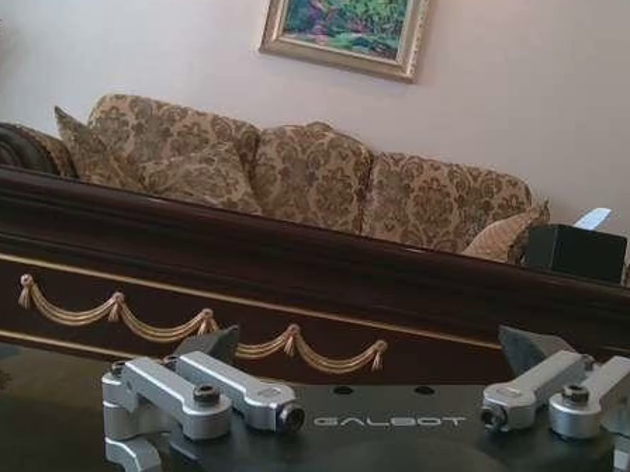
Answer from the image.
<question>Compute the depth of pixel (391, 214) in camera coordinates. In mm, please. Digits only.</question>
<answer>2467</answer>
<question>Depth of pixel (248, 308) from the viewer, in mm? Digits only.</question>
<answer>695</answer>
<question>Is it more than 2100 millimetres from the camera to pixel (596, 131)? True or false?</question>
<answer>True.</answer>
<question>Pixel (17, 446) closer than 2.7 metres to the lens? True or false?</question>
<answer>True.</answer>
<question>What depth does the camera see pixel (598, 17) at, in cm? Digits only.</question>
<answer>282.6</answer>
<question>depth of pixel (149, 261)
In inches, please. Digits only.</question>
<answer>27.2</answer>
